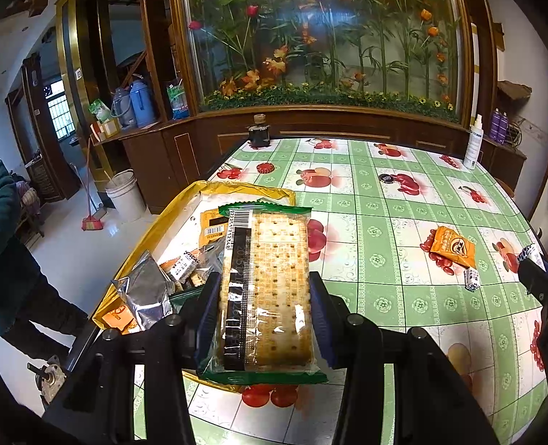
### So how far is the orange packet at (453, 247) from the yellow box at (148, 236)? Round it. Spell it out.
eighteen inches

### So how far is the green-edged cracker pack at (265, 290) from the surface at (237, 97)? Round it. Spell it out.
fifty-five inches

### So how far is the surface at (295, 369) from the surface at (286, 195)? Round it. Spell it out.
twelve inches

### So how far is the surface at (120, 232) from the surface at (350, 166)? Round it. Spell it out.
seventy-four inches

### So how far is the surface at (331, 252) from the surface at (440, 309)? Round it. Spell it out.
seven inches

